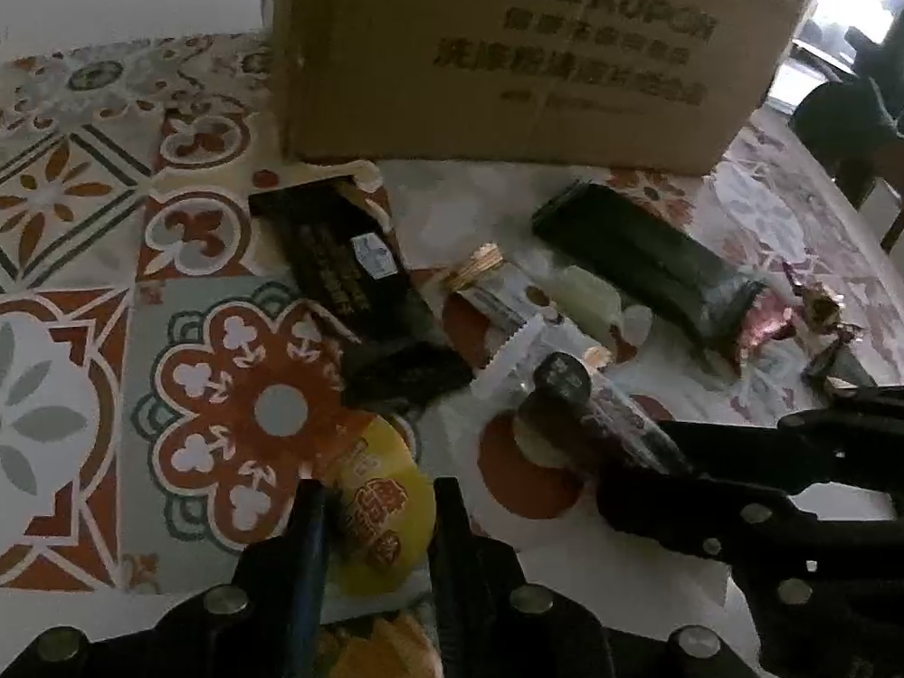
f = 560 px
(1) Which is it in the photo: is the round yellow snack packet at pixel (390,510) to the left or to the right of the long dark green packet at pixel (727,310)?
Solution: Left
(2) would the long dark green packet at pixel (727,310) travel farther from the camera or closer to it on its way to the round yellow snack packet at pixel (390,510)?
Solution: Closer
(3) On screen, relative to the round yellow snack packet at pixel (390,510), is the long dark green packet at pixel (727,310) up or down?
Solution: Up
